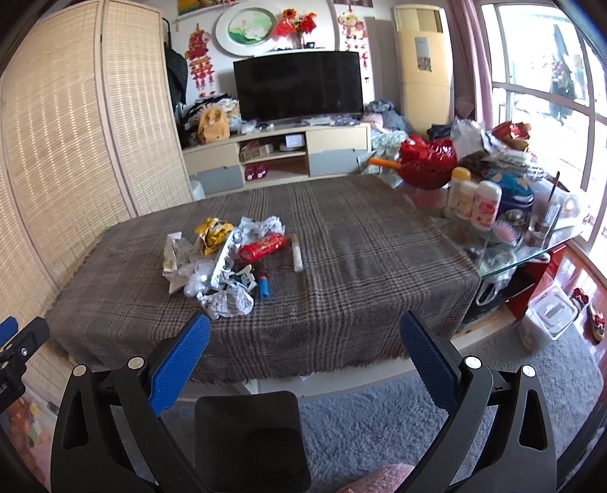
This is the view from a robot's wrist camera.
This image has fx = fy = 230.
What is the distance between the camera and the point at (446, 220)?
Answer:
49.3 centimetres
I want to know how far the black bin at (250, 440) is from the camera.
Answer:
27.5 centimetres
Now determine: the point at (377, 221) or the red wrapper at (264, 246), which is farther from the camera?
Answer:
the point at (377, 221)
